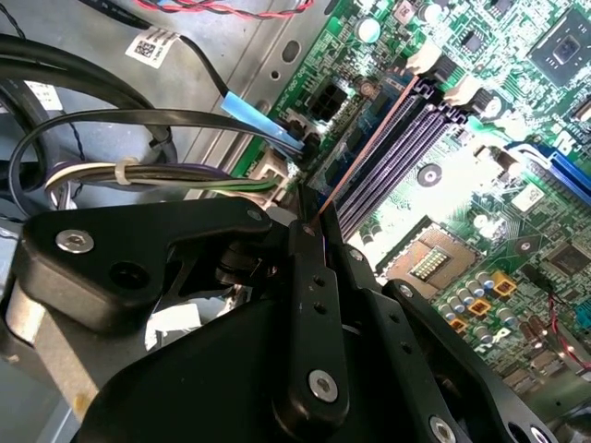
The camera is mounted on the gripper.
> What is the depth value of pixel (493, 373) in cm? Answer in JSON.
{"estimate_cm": 9}
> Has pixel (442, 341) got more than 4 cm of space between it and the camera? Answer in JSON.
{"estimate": true}
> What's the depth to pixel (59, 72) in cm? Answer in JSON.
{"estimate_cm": 11}
